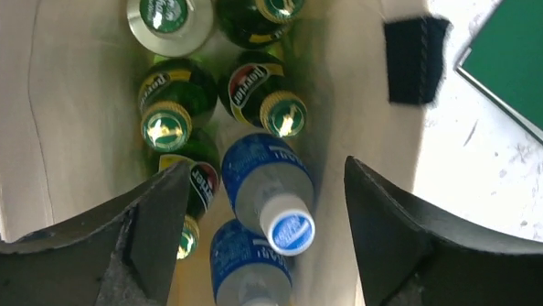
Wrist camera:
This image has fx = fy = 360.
how far r the fingers from the canvas bag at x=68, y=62 4.1 inches
How far must the arm move sideways so the gripper is aligned with the green bottle cap at x=165, y=125? Left by 2.2 inches
which way to nudge the arm for the green binder, left or right Right
